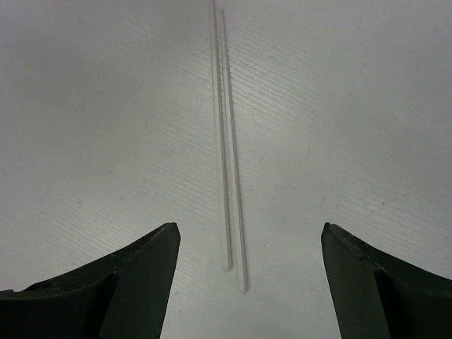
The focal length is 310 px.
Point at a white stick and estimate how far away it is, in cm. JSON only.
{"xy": [238, 238], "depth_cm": 25.0}
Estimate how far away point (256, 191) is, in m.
0.25
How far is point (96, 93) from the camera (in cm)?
26.5
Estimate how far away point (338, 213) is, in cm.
24.5
